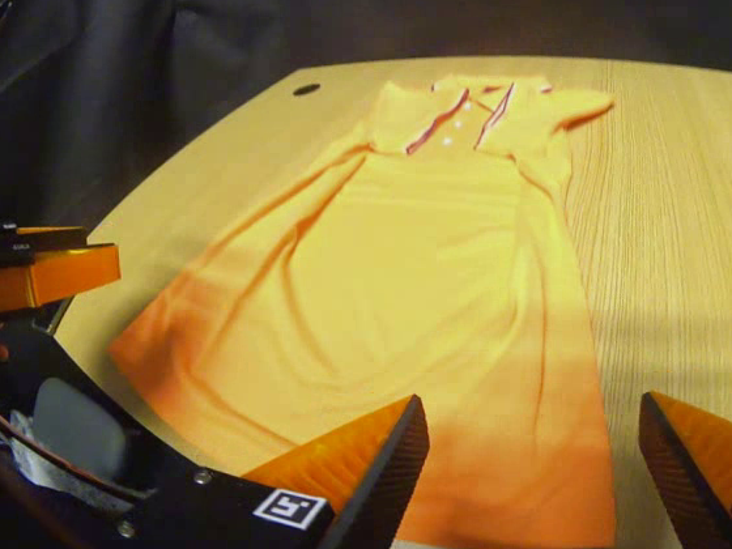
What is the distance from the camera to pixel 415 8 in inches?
24.39

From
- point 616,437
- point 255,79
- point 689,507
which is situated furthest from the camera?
point 255,79

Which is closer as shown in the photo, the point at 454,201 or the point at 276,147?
the point at 454,201

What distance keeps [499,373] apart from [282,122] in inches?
22.10

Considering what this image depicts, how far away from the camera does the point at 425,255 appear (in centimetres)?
30.6

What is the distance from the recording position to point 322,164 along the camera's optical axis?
43.4cm

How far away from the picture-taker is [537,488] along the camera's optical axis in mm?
171

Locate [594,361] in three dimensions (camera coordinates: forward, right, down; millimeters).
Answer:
(207, 124, 60)

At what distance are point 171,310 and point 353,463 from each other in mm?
287

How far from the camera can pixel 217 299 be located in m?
0.334

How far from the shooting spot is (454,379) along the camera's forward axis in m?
0.228

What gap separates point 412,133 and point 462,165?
3.71 inches

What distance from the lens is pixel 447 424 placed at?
0.691 feet

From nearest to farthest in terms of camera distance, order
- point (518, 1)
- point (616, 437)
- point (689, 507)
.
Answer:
point (689, 507) → point (616, 437) → point (518, 1)

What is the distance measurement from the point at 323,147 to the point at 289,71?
537 mm

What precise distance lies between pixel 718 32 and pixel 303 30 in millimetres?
813

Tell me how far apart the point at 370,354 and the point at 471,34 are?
0.664 m

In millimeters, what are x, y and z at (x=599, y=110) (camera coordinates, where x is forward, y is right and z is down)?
(398, 263, -220)

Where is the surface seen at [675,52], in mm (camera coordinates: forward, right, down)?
(445, 467, -410)

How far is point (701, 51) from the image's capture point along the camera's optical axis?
0.413m

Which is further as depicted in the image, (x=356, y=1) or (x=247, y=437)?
(x=356, y=1)

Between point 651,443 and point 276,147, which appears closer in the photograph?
point 651,443

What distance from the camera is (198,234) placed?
1.436 feet
